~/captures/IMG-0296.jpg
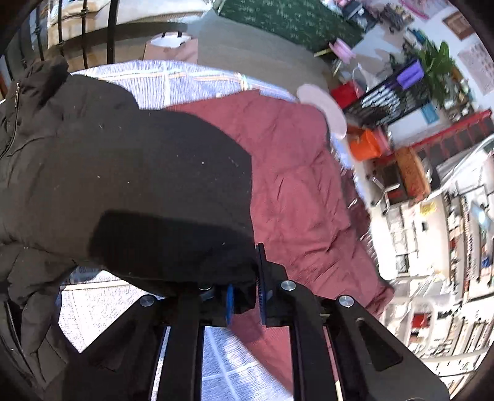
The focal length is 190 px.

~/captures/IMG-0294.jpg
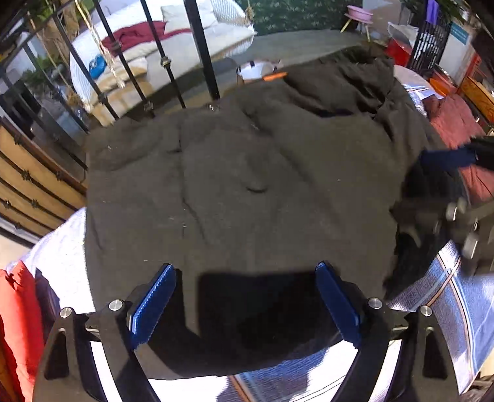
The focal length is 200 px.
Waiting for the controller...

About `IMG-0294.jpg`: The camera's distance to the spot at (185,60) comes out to 89.8 cm.
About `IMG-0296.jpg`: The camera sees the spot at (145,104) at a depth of 23.1 cm.
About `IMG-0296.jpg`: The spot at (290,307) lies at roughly 6.5 cm from the camera.
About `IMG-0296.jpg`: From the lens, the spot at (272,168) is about 23.6 cm away.
